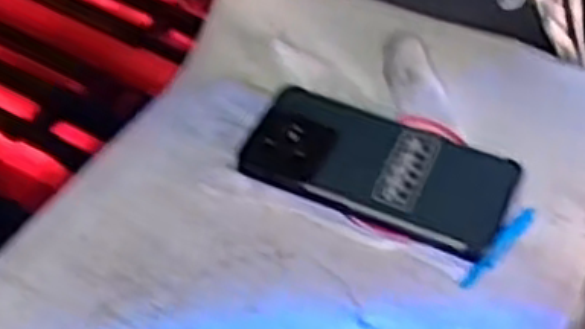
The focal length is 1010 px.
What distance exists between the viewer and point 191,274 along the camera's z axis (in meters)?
0.575

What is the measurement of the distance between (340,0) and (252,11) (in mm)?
61

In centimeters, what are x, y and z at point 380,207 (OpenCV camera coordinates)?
(5.3, 2.6, 60.6)

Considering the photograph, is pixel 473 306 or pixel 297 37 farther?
pixel 297 37

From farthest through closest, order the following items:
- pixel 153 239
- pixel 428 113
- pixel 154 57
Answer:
pixel 154 57 → pixel 428 113 → pixel 153 239

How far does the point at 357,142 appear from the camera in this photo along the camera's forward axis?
64.3cm

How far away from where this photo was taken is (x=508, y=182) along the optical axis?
62.8 centimetres

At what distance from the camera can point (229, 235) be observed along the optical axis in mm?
593

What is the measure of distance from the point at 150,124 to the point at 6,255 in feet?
0.452

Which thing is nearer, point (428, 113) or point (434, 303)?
point (434, 303)

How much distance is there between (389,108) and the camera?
2.193ft

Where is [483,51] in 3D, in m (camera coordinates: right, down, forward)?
(0.123, -0.073, 0.646)

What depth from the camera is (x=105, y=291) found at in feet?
1.830

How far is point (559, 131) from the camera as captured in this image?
0.614 metres

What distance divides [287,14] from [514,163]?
18.5cm

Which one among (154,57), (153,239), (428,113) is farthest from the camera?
(154,57)

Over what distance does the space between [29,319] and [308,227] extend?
17.1 cm

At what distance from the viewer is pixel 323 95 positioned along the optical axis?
0.681 metres

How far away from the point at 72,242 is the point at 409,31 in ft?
0.859

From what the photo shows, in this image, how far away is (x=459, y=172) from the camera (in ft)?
2.070

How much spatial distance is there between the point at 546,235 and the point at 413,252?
0.087 metres

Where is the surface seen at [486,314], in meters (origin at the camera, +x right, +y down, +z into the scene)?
(0.111, 0.086, 0.577)

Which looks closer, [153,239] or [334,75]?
[153,239]
